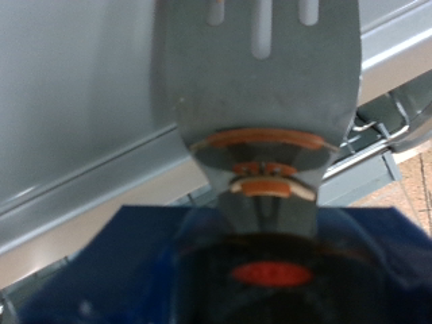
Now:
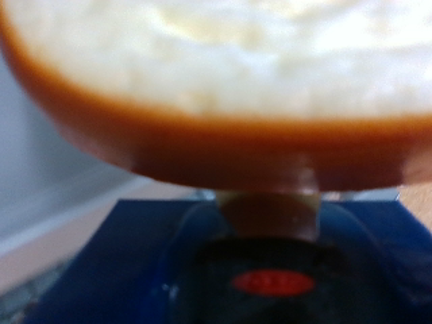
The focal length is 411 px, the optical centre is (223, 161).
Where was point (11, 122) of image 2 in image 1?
[126, 52]
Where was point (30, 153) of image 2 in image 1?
[151, 93]
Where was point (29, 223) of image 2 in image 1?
[153, 176]
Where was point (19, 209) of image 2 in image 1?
[143, 161]
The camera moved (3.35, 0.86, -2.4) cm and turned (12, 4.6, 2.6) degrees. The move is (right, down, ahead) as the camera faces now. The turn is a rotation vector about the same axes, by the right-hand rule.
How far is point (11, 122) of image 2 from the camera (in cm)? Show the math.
In image 1: (126, 52)
Lens distortion: small
Without the rotation = (126, 52) rotated by (-12, -4.6, -2.6) degrees = (91, 144)
Shift in x = 91 - 11 = 80 px
Pixels from centre = 91 - 223 = -132 px
Depth = (focal length * move right - pixels from centre * move ahead) / shift = (411 * 3.35 - (-132) * (-2.4)) / 80 = (1376.85 - 316.8) / 80 = 1060.05 / 80 = 13.3 cm
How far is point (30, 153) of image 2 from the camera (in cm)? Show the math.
In image 1: (151, 93)
Lens distortion: small
Without the rotation = (151, 93) rotated by (-12, -4.6, -2.6) degrees = (116, 183)
Shift in x = 116 - 30 = 86 px
Pixels from centre = 116 - 223 = -107 px
Depth = (focal length * move right - pixels from centre * move ahead) / shift = (411 * 3.35 - (-107) * (-2.4)) / 86 = (1376.85 - 256.8) / 86 = 1120.05 / 86 = 13.0 cm
